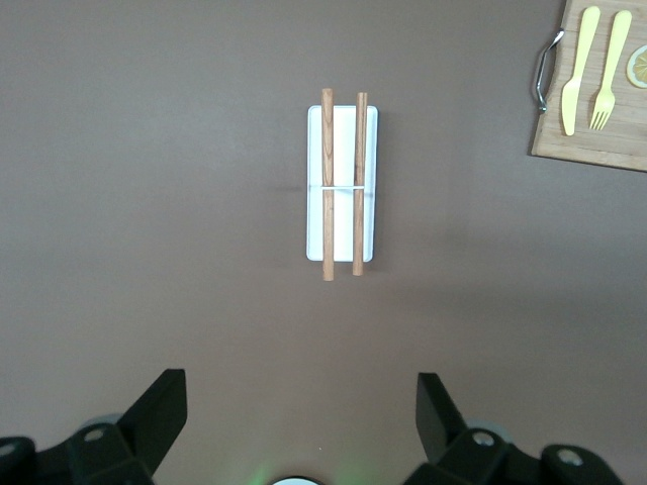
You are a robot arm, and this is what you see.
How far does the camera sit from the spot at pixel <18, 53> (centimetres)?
60.8 centimetres
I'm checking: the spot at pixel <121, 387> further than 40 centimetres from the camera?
yes
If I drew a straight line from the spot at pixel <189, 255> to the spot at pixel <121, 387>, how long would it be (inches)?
11.1 inches
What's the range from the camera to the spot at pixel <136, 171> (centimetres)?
63.2 centimetres
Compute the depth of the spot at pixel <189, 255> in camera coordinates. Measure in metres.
0.653 metres
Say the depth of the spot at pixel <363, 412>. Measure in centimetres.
68.7 centimetres
